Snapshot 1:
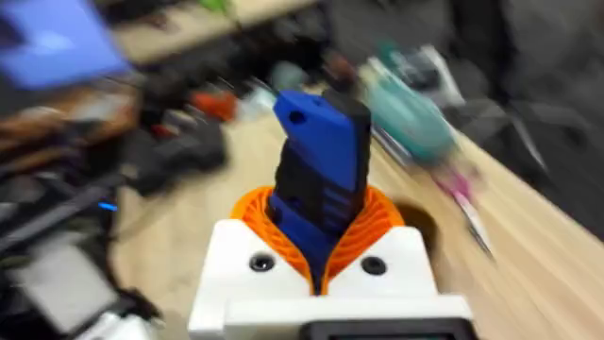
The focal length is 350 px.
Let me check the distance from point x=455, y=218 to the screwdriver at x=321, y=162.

~0.51 m

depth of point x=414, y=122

~0.65 m

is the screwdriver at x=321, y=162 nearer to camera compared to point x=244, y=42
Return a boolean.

true

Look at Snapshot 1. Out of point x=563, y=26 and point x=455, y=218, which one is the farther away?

point x=563, y=26

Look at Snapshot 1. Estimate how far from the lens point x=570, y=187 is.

~1.55 m

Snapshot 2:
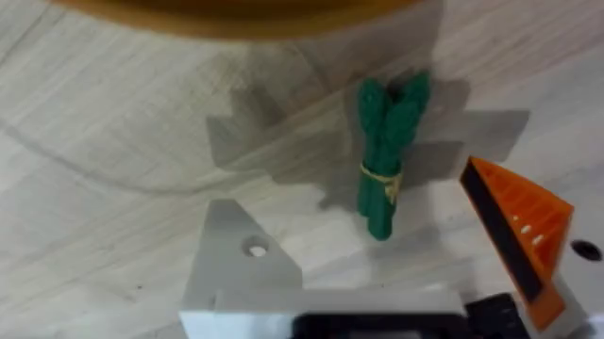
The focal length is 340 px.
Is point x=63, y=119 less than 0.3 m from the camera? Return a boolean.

true

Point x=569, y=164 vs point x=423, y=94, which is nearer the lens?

point x=423, y=94

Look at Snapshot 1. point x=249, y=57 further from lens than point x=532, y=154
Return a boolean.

true

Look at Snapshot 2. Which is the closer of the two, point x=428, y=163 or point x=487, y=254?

point x=428, y=163

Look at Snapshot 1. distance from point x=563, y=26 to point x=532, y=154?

~1.51 m

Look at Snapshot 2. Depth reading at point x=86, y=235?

~0.22 m

